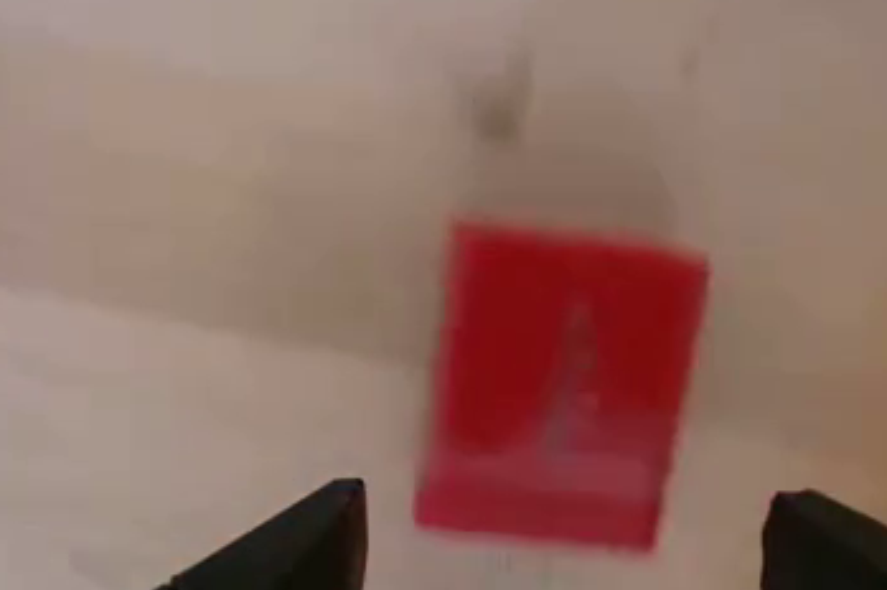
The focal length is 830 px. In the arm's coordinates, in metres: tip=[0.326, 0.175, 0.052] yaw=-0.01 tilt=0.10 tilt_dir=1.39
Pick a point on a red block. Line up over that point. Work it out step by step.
Red block: at (562, 385)
Spot straight below the gripper: (549, 426)
Error right in the picture ≈ 0.002 m
Error up in the picture ≈ 0.008 m
Picture right, in the arm's axes = (cos(yaw), sin(yaw)) = (cos(-0.01), sin(-0.01)) = (1.000, -0.010)
Picture up, in the arm's axes = (-sin(yaw), cos(yaw)) = (0.010, 1.000)
Move = error right × picture right + error up × picture up = 0.002 × (1.000, -0.010) + 0.008 × (0.010, 1.000) = (0.002, 0.008) m
Goal = tip + move = (0.326, 0.175) + (0.002, 0.008) = (0.328, 0.183) m
Distance to move = √(0.002² + 0.008²) = 0.008 m
Lined up before moving (within 0.02 m)? 0.008 < 0.02, so yes
